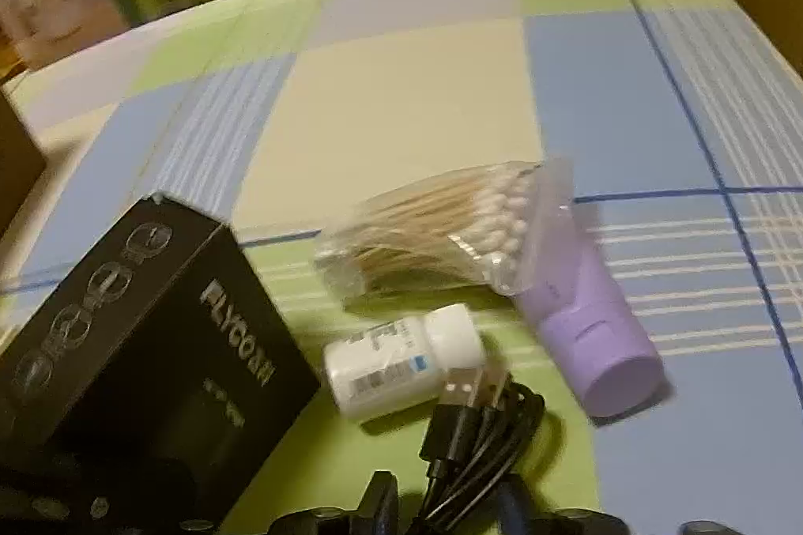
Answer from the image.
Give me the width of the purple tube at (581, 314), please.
29 mm

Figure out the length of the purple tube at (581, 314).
56 mm

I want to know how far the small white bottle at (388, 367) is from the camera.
179 mm

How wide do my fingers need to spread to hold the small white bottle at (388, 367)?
26 mm

